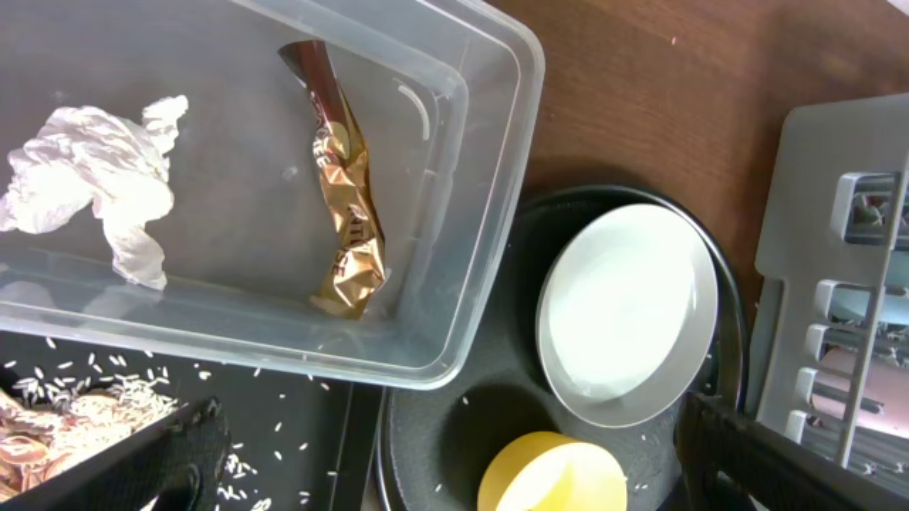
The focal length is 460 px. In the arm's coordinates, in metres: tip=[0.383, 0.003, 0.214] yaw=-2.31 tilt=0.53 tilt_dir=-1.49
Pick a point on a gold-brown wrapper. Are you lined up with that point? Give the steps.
Gold-brown wrapper: pixel (355, 278)
Going straight down, the gripper lands at: (332, 287)
Gap right in the picture ≈ 0.014 m
Gap up in the picture ≈ 0.006 m
Picture right, in the arm's axes = (cos(yaw), sin(yaw)) = (cos(-2.31), sin(-2.31)) = (-0.674, -0.739)
Picture up, in the arm's axes = (-sin(yaw), cos(yaw)) = (0.739, -0.674)
Move = gap right × picture right + gap up × picture up = 0.014 × (-0.674, -0.739) + 0.006 × (0.739, -0.674) = (-0.005, -0.014) m
Goal = tip + move = (0.383, 0.003) + (-0.005, -0.014) = (0.378, -0.011) m
Distance to move = √((-0.005)² + (-0.014)²) = 0.015 m
Lined up (within 0.02 m)? 0.015 < 0.02, so yes
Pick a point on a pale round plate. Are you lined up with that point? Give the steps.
Pale round plate: pixel (627, 312)
Going straight down, the gripper lands at: (332, 287)
Gap right in the picture ≈ 0.251 m
Gap up in the picture ≈ -0.038 m
Picture right, in the arm's axes = (cos(yaw), sin(yaw)) = (cos(-2.31), sin(-2.31)) = (-0.674, -0.739)
Picture up, in the arm's axes = (-sin(yaw), cos(yaw)) = (0.739, -0.674)
Move = gap right × picture right + gap up × picture up = 0.251 × (-0.674, -0.739) + (-0.038) × (0.739, -0.674) = (-0.197, -0.160) m
Goal = tip + move = (0.383, 0.003) + (-0.197, -0.160) = (0.186, -0.157) m
Distance to move = √((-0.197)² + (-0.160)²) = 0.254 m
Lined up (within 0.02 m)? 0.254 ≥ 0.02, so no
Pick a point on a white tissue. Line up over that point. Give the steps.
White tissue: pixel (93, 161)
Going straight down, the gripper lands at: (332, 287)
Gap right in the picture ≈ -0.110 m
Gap up in the picture ≈ 0.067 m
Picture right, in the arm's axes = (cos(yaw), sin(yaw)) = (cos(-2.31), sin(-2.31)) = (-0.674, -0.739)
Picture up, in the arm's axes = (-sin(yaw), cos(yaw)) = (0.739, -0.674)
Move = gap right × picture right + gap up × picture up = -0.110 × (-0.674, -0.739) + 0.067 × (0.739, -0.674) = (0.124, 0.036) m
Goal = tip + move = (0.383, 0.003) + (0.124, 0.036) = (0.507, 0.039) m
Distance to move = √(0.124² + 0.036²) = 0.129 m
Lined up already (within 0.02 m)? 0.129 ≥ 0.02, so no
